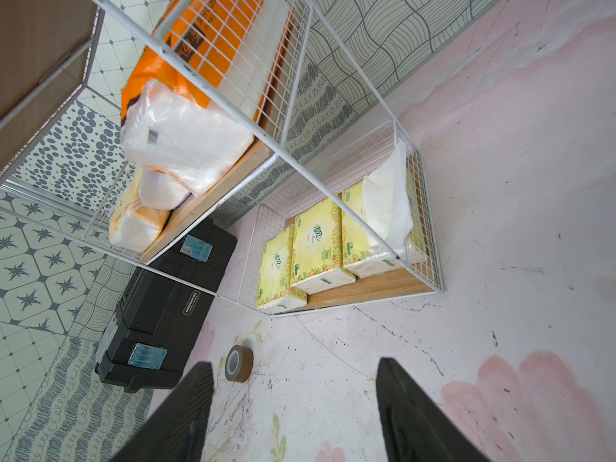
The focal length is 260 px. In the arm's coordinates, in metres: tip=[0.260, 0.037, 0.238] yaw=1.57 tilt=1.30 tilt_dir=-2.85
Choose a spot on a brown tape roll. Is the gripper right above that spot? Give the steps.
Brown tape roll: pixel (240, 358)
Where the gripper would land: (490, 426)
Error right in the image ≈ -0.350 m
Error up in the image ≈ 0.112 m
Image right, in the arm's axes = (cos(yaw), sin(yaw)) = (cos(1.57), sin(1.57)) = (0.001, 1.000)
Image up, in the arm's axes = (-sin(yaw), cos(yaw)) = (-1.000, 0.001)
Move = error right · image right + error up · image up = -0.350 · (0.001, 1.000) + 0.112 · (-1.000, 0.001) = (-0.112, -0.350) m
New position = tip + move = (0.260, 0.037) + (-0.112, -0.350) = (0.148, -0.313) m
Distance to move = √((-0.112)² + (-0.350)²) = 0.367 m
Lined up (within 0.02 m)? 0.367 ≥ 0.02, so no
